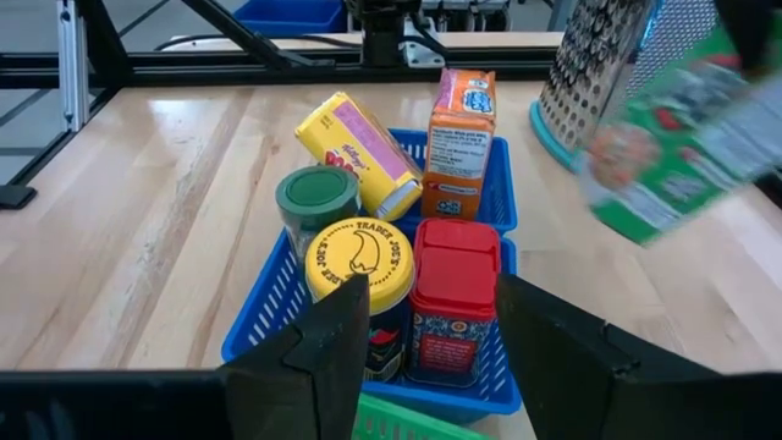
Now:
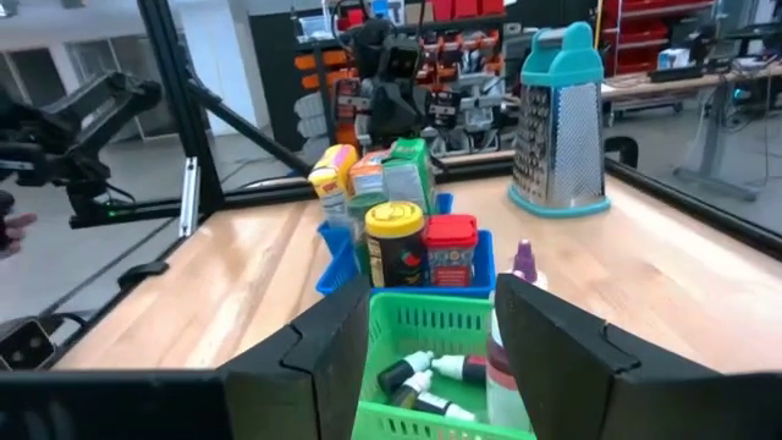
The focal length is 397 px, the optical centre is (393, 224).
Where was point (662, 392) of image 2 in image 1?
on the gripper
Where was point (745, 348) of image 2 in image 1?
out of view
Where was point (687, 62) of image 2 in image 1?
out of view
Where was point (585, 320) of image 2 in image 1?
on the gripper
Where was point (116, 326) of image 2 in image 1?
out of view
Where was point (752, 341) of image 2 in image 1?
out of view
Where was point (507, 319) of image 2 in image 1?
on the gripper
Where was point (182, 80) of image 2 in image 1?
out of view
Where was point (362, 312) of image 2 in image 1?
on the gripper
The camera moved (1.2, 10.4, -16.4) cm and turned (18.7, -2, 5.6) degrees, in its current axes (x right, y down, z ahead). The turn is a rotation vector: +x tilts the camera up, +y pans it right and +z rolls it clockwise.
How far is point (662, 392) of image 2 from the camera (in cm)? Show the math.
Match in image 1: it moves with the camera, so can't triangulate
Estimated depth ≈ 4.9 cm
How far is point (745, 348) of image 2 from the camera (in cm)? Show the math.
Match in image 1: out of view, so can't triangulate
Estimated depth ≈ 27.2 cm
